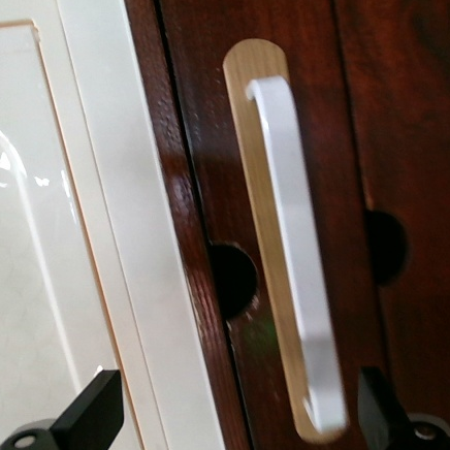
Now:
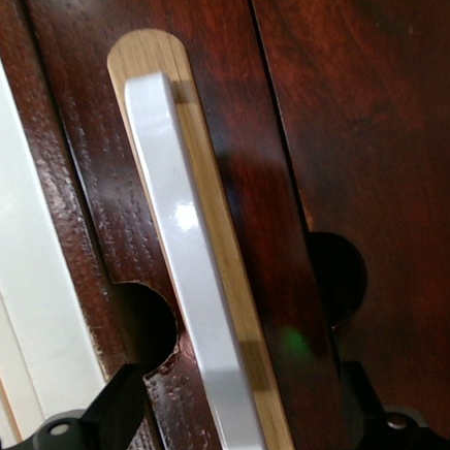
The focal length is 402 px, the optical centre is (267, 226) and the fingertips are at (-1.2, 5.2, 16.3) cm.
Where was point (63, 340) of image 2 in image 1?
[165, 289]
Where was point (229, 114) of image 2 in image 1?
[314, 111]
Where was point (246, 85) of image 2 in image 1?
[328, 90]
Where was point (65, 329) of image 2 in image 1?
[168, 280]
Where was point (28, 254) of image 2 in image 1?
[143, 216]
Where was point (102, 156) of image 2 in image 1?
[211, 138]
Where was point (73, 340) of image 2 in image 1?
[174, 289]
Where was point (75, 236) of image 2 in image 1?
[184, 203]
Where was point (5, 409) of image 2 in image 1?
[112, 343]
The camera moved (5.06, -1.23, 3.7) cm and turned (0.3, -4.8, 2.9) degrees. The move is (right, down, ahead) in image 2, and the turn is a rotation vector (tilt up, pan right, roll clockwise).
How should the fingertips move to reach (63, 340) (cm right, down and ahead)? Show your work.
Same point in image 1: (165, 289)
Lens distortion: small
Without the rotation = (165, 289) rotated by (-0.3, 4.8, -2.9) degrees = (203, 294)
Disparity in x = 203 - 63 = 140 px
Pixels from centre = 203 - 267 = -64 px
Depth = (focal length · move right - pixels from centre · move ahead) / disparity = (402 · 5.06 - (-64) · 3.7) / 140 = (2034.12 - (-236.8)) / 140 = 2270.92 / 140 = 16.2 cm
Right of the camera = (x - centre x) · depth / focal length = (63 - 267) · 16.2 / 402 = -8.2 cm
Down from the camera = (y - centre y) · depth / focal length = (340 - 226) · 16.2 / 402 = 4.6 cm
Offset = (right, down, depth) - fingertips = (-8.2, 4.6, 16.2) - (-1.2, 5.2, 16.3) = (-7.0, -0.6, -0.1) cm
Would the fingertips close on that exact spot? no
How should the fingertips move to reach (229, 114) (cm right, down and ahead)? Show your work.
Same point in image 1: (314, 111)
Lens distortion: small
Without the rotation = (314, 111) rotated by (-0.3, 4.8, -2.9) degrees = (343, 109)
Disparity in x = 343 - 229 = 114 px
Pixels from centre = 343 - 267 = 76 px
Depth = (focal length · move right - pixels from centre · move ahead) / disparity = (402 · 5.06 - 76 · 3.7) / 114 = (2034.12 - 281.2) / 114 = 1752.92 / 114 = 15.4 cm
Right of the camera = (x - centre x) · depth / focal length = (229 - 267) · 15.4 / 402 = -1.5 cm
Down from the camera = (y - centre y) · depth / focal length = (114 - 226) · 15.4 / 402 = -4.3 cm
Offset = (right, down, depth) - fingertips = (-1.5, -4.3, 15.4) - (-1.2, 5.2, 16.3) = (-0.3, -9.5, -0.9) cm
Would the fingertips close on that exact spot? no
